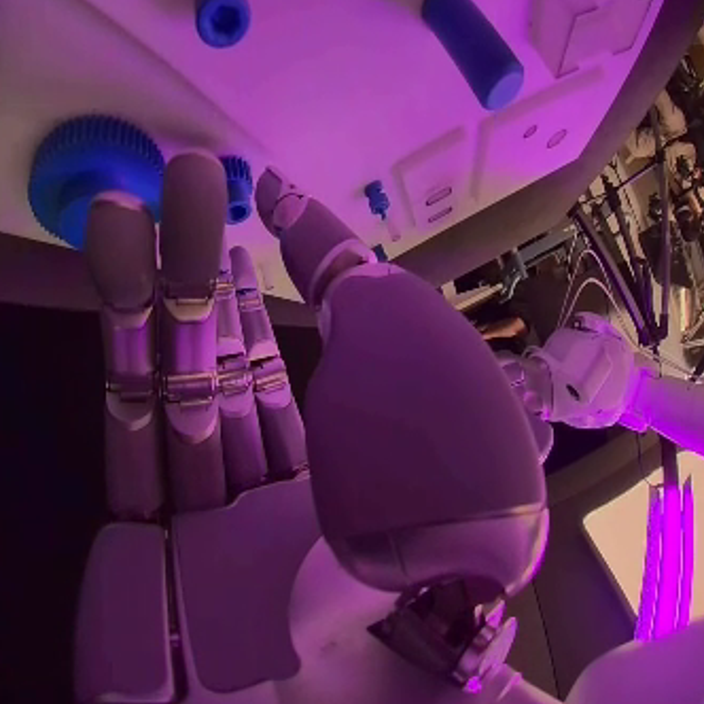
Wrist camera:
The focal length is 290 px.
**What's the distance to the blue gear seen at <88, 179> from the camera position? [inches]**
Its depth is about 2.5 in.

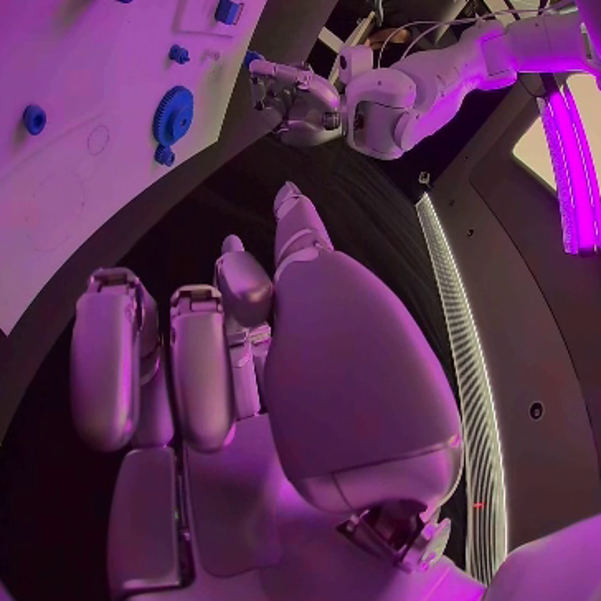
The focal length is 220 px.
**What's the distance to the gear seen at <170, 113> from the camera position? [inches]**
Its depth is about 7.2 in.

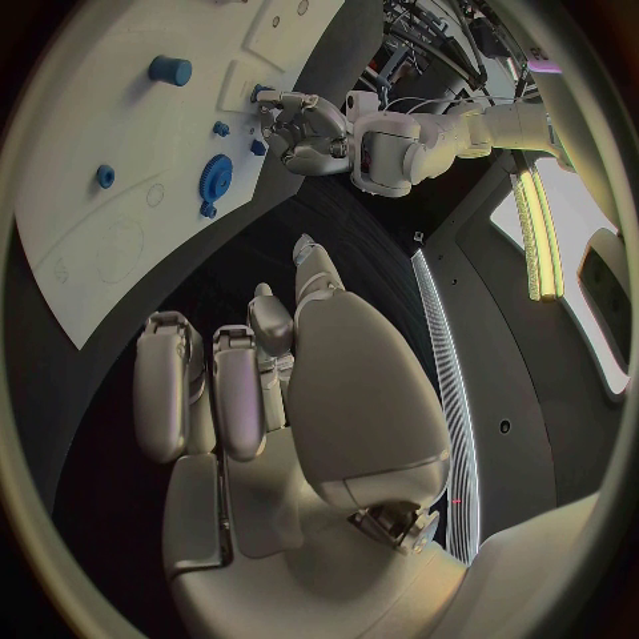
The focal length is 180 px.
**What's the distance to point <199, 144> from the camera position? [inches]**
Its depth is about 5.8 in.

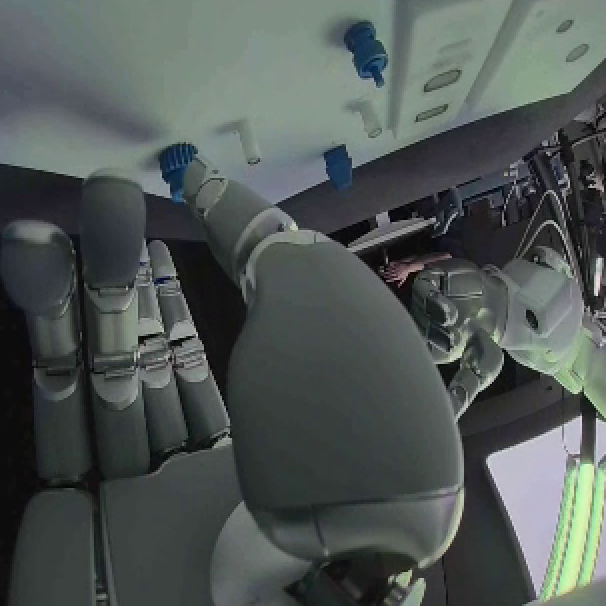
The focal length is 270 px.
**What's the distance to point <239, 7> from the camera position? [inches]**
Its depth is about 2.5 in.

